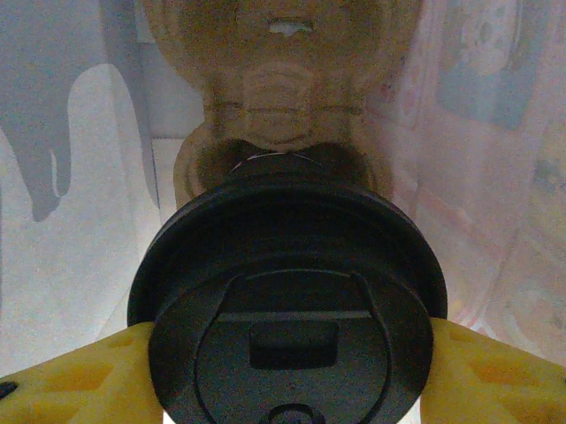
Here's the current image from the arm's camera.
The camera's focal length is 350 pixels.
distance from the point at [123, 196] to the point at [64, 385] (inches)? A rough figure will do. Spell it out.
Six inches.

Camera distance of the point at [22, 300] (inches)? A rough figure will do. Spell it out.
Ten inches.

Could you work out the distance between the point at [84, 220] and the point at [22, 300] (inches)? A rough figure will do. Spell it out.
Three inches.

